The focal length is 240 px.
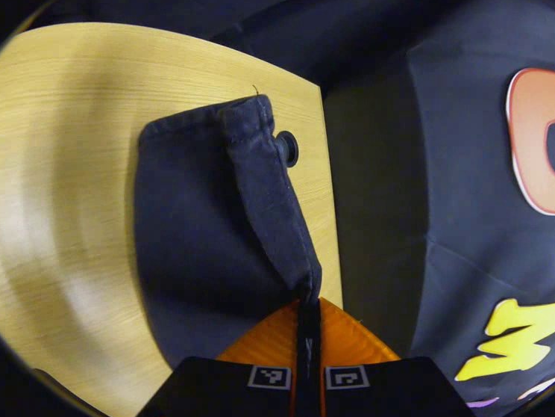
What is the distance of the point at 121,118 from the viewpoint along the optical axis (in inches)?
5.63

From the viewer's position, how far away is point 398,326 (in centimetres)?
41.5

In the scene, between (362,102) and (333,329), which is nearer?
(333,329)

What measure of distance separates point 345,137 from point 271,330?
0.404m

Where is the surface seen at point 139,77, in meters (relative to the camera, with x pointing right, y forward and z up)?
(-0.122, 0.148, 0.121)

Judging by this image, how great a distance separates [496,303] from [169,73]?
627mm

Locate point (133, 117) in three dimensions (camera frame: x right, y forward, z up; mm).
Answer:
(-117, 152, 78)

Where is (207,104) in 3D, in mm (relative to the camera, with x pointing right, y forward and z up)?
(-73, 212, 116)

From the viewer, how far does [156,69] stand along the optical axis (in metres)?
0.159

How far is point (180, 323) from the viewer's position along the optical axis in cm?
16.1

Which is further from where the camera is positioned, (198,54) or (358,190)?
(358,190)

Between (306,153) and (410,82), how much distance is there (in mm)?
220

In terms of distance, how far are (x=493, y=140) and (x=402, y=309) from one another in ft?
1.319

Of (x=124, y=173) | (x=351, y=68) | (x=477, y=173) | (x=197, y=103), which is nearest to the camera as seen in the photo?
(x=124, y=173)

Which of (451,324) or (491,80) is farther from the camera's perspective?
(451,324)

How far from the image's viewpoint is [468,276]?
0.308m

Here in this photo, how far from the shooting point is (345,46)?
1.129 ft

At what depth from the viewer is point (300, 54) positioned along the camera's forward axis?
402 millimetres

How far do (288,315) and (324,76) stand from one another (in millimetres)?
474

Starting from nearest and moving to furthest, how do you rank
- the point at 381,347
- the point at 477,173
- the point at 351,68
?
the point at 381,347
the point at 477,173
the point at 351,68

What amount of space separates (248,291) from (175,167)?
10.1cm

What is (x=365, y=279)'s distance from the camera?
458 millimetres

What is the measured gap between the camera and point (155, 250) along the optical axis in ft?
0.503
